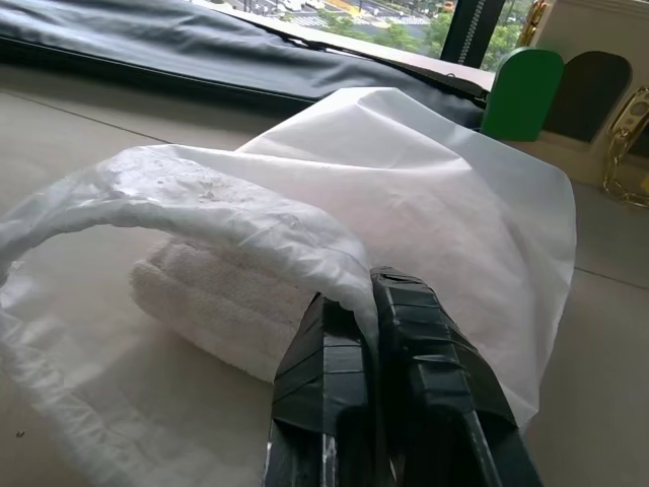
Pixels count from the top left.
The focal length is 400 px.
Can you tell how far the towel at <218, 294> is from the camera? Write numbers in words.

Thirteen centimetres.

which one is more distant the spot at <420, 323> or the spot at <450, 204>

The spot at <450, 204>.

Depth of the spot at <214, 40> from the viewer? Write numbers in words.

Forty-one centimetres.

